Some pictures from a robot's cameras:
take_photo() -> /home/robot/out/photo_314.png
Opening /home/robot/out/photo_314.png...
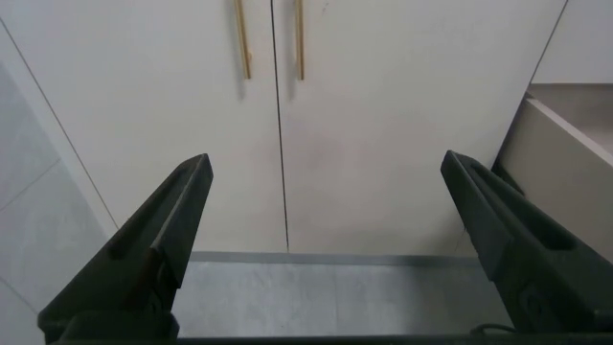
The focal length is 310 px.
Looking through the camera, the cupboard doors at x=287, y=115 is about fifty-four centimetres away.
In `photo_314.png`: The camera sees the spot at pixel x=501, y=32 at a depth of forty-five centimetres.
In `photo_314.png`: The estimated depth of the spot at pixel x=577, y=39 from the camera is forty-six centimetres.
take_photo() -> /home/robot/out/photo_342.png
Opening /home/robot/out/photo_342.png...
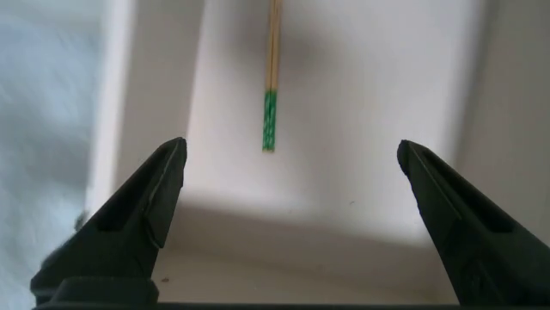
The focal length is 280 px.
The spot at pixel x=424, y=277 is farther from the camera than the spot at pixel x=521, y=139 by nine centimetres.
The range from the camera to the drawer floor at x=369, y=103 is thirty-three centimetres.
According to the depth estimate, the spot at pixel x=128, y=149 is twenty-three centimetres from the camera.
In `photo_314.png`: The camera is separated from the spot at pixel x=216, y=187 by sixty-four centimetres.
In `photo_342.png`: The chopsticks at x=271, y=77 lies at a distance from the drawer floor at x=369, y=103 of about twelve centimetres.
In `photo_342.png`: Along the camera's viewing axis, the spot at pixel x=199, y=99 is thirty-four centimetres out.
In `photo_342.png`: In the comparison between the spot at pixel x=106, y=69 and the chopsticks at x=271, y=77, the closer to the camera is the spot at pixel x=106, y=69.
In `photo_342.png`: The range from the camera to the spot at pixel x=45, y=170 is seventy-nine centimetres.
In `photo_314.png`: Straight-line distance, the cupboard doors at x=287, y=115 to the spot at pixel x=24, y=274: fifty-three centimetres.
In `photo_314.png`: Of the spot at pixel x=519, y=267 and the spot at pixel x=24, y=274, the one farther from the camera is the spot at pixel x=24, y=274.
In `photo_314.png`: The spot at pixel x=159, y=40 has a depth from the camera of forty-six centimetres.
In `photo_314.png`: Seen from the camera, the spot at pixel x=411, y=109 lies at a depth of fifty-three centimetres.
